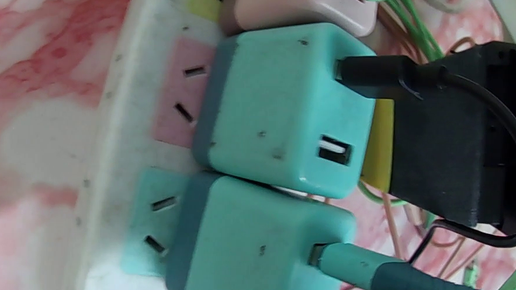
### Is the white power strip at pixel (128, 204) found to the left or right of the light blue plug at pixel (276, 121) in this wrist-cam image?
left

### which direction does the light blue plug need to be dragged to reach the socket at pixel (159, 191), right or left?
left

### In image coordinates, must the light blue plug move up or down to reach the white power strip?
down

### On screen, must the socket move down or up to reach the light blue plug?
up

